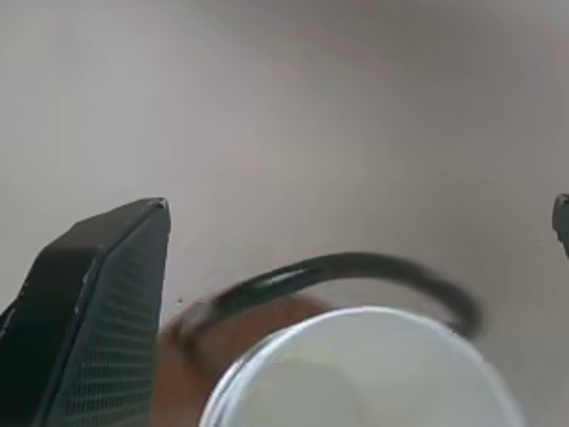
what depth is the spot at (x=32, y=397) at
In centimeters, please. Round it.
6 centimeters
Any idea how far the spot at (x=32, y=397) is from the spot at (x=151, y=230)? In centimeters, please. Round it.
3 centimeters
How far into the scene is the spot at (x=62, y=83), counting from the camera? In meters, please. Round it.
0.29 meters
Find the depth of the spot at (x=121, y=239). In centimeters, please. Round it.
8 centimeters
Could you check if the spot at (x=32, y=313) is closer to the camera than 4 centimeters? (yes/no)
no
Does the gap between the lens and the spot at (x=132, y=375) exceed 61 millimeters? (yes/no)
yes
